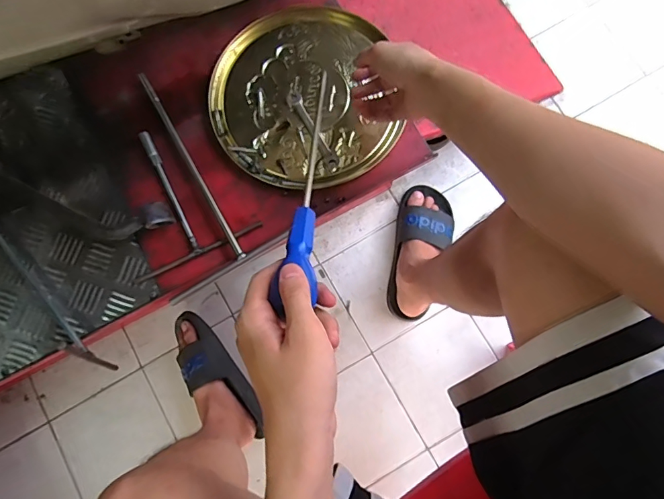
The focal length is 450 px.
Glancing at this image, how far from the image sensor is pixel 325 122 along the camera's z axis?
0.595 meters

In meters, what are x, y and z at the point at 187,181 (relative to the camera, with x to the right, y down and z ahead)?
(-0.191, -0.089, 0.591)

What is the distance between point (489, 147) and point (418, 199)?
1.700 ft

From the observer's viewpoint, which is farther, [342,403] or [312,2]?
[342,403]

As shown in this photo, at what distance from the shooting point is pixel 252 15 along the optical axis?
63.4 centimetres

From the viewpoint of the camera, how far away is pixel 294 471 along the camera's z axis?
258 millimetres

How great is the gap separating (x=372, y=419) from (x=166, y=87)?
2.193 feet

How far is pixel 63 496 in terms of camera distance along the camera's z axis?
32.64 inches

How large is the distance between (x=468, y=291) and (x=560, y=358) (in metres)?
0.168

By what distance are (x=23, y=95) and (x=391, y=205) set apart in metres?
0.637

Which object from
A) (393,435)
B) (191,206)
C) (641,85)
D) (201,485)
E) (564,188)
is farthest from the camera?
(641,85)

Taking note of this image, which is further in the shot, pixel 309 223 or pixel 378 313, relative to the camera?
pixel 378 313

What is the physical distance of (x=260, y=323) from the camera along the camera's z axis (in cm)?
29.2

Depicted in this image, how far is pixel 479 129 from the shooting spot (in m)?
0.372

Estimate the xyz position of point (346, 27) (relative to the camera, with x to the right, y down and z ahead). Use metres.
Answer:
(0.021, -0.308, 0.619)

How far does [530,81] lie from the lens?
945 mm

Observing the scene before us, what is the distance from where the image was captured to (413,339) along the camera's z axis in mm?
851

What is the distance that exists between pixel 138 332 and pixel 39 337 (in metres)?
0.331

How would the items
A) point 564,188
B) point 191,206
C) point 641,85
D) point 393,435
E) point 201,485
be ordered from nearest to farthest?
point 564,188 < point 201,485 < point 191,206 < point 393,435 < point 641,85

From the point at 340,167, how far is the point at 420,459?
552 millimetres

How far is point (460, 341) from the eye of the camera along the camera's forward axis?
84.0 centimetres

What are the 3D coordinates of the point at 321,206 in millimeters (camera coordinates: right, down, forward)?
(-13, -55, 577)

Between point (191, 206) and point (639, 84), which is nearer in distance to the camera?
point (191, 206)
